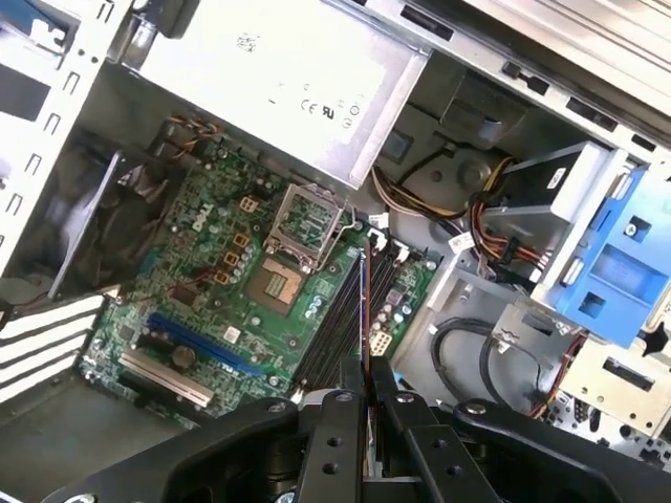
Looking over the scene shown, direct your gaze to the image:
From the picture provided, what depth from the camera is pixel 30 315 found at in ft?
0.898

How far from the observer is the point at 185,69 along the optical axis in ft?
0.691

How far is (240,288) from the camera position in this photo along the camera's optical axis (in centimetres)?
36.3

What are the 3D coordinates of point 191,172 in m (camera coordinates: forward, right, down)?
(0.356, -0.125, -0.072)

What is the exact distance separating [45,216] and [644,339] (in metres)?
0.324

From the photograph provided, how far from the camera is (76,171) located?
21.8 cm

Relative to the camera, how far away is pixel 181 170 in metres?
0.295

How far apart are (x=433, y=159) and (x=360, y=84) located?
16.8 centimetres

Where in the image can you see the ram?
[364, 304]

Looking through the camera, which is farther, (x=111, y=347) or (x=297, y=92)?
(x=111, y=347)

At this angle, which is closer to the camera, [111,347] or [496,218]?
[496,218]

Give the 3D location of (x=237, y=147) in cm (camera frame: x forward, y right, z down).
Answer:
(36.0, -8.6, -9.5)

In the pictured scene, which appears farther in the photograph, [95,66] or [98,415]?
[98,415]

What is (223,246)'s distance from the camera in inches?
14.17

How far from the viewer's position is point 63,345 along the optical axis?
336mm

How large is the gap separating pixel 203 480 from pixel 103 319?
33.3 cm

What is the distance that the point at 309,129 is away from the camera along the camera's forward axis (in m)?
0.212

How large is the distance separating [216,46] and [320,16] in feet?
0.180
